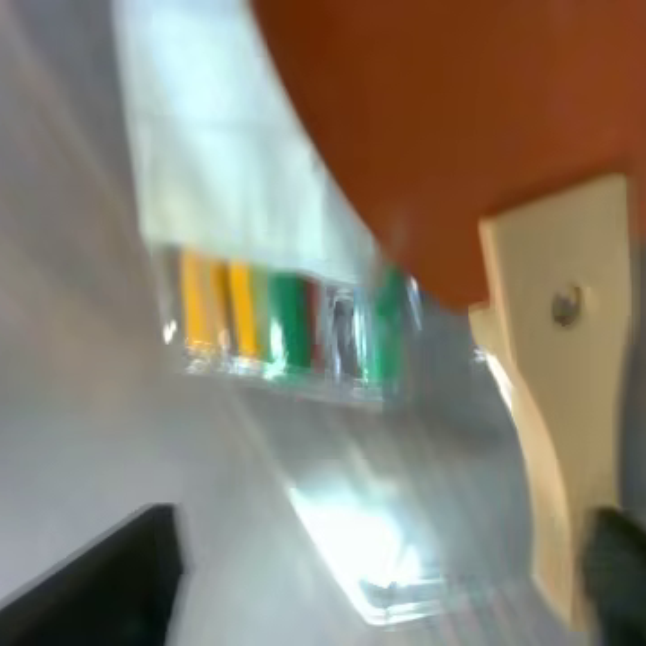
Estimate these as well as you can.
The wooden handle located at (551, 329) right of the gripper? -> Yep.
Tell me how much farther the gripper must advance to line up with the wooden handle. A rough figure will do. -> 5 centimetres.
